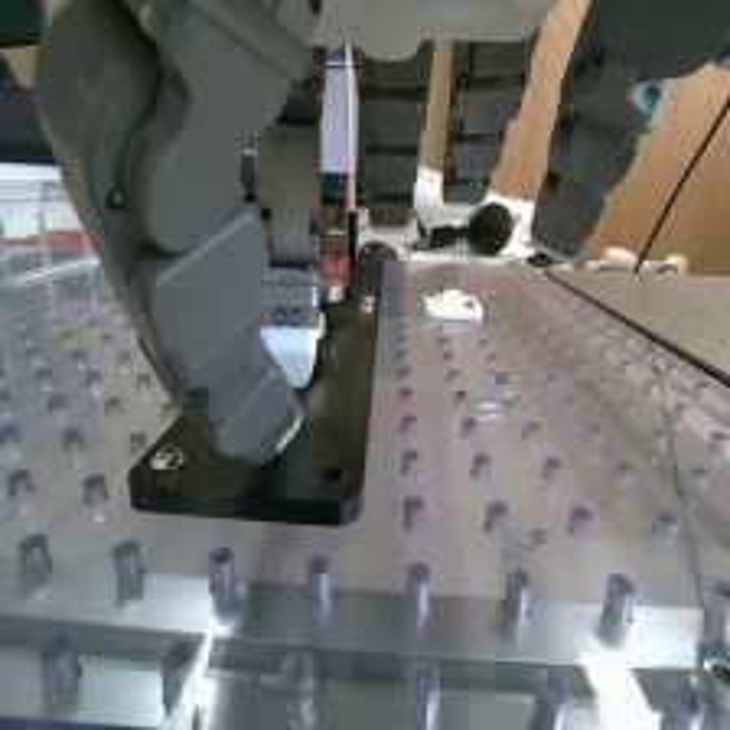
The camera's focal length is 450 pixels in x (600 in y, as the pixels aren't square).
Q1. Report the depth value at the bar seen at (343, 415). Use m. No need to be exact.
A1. That's 0.17 m.

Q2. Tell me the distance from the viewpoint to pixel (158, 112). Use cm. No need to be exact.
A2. I'd estimate 6 cm.

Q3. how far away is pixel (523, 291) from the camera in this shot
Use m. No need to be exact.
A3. Pixel (523, 291) sits about 0.41 m away.

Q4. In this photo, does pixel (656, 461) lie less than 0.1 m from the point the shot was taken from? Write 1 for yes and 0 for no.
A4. 0

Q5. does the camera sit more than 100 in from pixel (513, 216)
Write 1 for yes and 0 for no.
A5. 0

